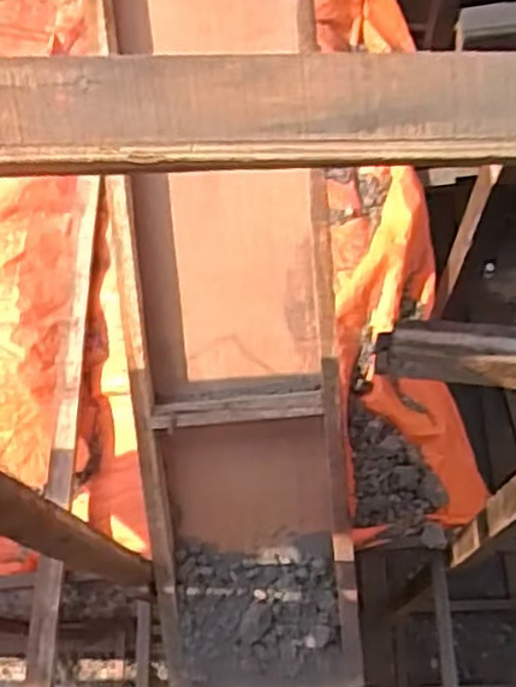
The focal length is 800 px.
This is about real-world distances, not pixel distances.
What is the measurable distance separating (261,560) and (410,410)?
53.3 centimetres

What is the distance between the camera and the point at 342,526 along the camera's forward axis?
1.57 meters

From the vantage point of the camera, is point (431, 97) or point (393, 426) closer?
point (431, 97)

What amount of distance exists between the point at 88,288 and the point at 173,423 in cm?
62.1

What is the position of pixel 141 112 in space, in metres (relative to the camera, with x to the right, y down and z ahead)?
(-0.079, -0.157, 0.555)

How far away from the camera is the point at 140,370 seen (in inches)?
61.93

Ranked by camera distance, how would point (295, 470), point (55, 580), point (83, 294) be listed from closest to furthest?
point (295, 470) → point (55, 580) → point (83, 294)

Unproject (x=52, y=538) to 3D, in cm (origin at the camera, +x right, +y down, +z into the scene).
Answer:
(-27.7, 26.4, 107.9)

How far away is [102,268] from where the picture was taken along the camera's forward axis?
2.05 m

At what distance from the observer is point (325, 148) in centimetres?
55.2

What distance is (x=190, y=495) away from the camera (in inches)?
63.17

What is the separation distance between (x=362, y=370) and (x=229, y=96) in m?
1.41

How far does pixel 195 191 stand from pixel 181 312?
23.7 cm

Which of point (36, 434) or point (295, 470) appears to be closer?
point (295, 470)

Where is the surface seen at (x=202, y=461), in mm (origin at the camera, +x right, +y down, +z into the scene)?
(-109, 235, 1573)

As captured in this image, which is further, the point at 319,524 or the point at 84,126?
the point at 319,524

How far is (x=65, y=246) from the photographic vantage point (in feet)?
7.16

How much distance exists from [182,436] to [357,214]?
0.85m

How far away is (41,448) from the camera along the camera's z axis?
1.93m

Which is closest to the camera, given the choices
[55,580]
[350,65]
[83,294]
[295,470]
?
[350,65]

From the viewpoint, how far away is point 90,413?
2.00 meters

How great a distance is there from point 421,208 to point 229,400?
2.699 feet

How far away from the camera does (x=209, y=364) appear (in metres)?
1.59
